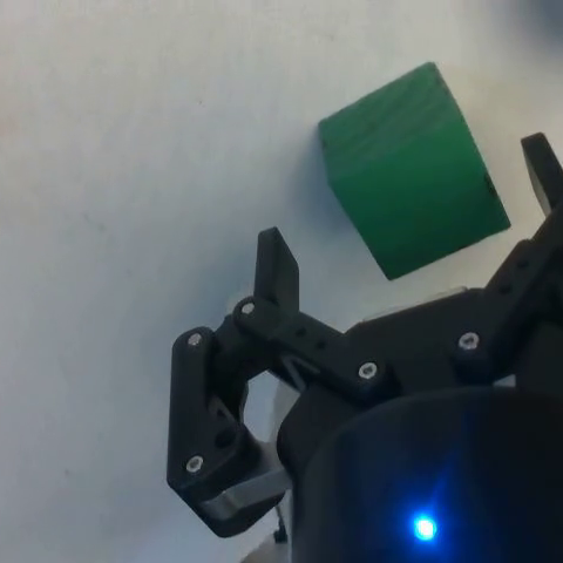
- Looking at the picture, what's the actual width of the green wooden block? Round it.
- Around 5 cm
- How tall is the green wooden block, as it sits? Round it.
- Around 5 cm
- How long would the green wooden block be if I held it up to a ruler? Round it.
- Around 7 cm
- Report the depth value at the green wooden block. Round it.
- Around 23 cm
